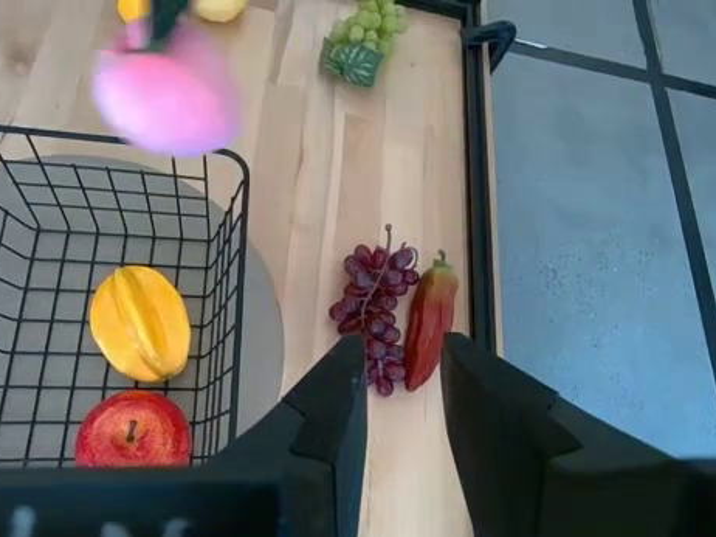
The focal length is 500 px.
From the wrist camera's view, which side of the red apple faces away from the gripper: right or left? Left
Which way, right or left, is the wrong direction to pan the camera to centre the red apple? Right
